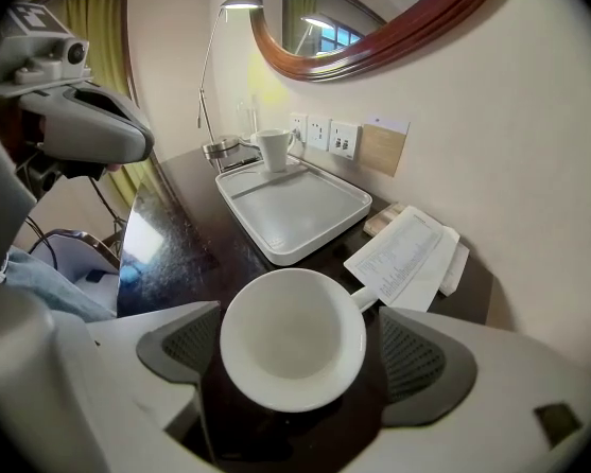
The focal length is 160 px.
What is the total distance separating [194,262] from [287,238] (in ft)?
0.510

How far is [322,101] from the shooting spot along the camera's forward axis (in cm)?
34.0

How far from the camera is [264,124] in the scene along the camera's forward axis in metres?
0.610

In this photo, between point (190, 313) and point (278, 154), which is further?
point (278, 154)

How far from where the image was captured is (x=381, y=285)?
0.178 meters

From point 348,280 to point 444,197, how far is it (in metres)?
0.245

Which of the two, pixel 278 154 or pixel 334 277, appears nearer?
pixel 334 277

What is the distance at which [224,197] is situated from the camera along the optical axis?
1.124 feet

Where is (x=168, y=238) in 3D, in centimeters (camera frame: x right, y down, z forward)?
(-25.3, 0.6, 27.1)

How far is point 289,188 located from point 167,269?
286mm

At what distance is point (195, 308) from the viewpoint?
7.3cm

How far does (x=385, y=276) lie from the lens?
0.608 feet

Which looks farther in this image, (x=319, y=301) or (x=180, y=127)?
(x=180, y=127)

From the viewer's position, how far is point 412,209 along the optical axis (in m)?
0.267

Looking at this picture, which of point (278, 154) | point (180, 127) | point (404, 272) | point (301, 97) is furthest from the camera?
point (180, 127)

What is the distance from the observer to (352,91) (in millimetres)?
264

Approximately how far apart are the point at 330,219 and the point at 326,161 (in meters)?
0.256

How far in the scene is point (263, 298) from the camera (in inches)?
3.73

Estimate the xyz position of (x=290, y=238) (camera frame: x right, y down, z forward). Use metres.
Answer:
(-0.008, 0.003, 0.249)

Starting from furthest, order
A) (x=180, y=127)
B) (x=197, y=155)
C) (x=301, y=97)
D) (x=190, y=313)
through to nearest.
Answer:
(x=180, y=127) > (x=197, y=155) > (x=301, y=97) > (x=190, y=313)

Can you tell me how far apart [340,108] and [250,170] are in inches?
11.07

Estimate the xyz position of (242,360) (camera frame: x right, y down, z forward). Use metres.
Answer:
(-0.029, 0.067, 0.073)

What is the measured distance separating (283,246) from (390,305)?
16.3 centimetres
